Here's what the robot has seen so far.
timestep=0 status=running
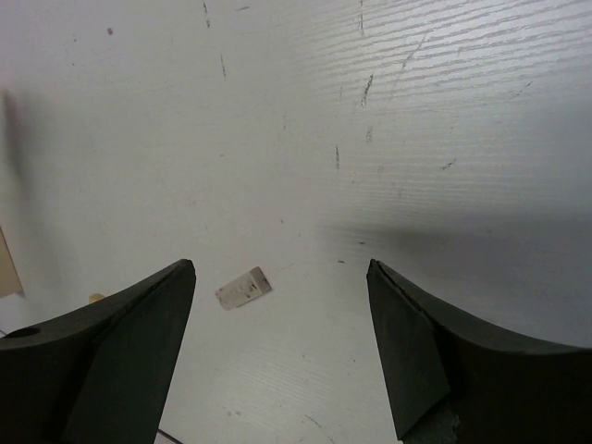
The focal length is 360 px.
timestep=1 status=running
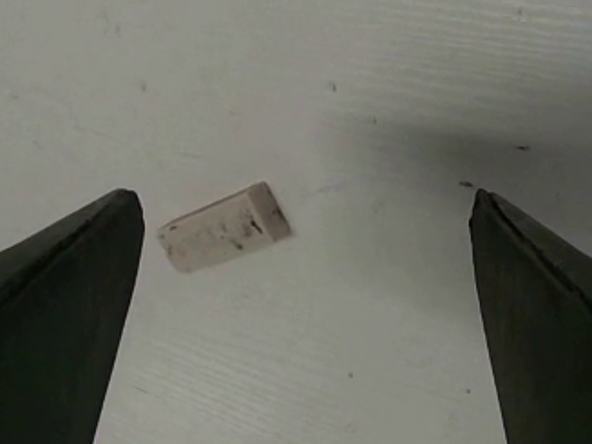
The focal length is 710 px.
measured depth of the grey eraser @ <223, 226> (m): 0.257
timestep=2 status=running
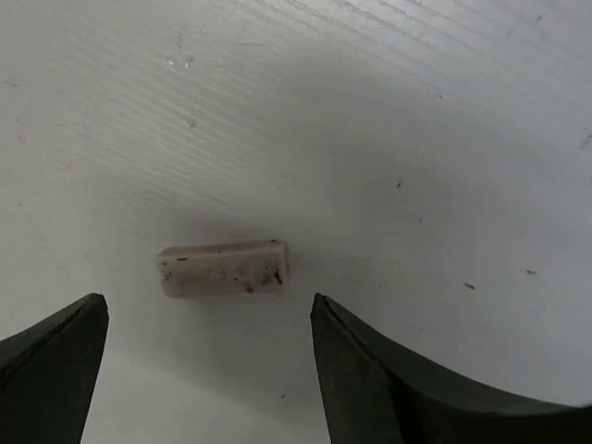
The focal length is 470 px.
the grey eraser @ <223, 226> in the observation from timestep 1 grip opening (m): 0.021
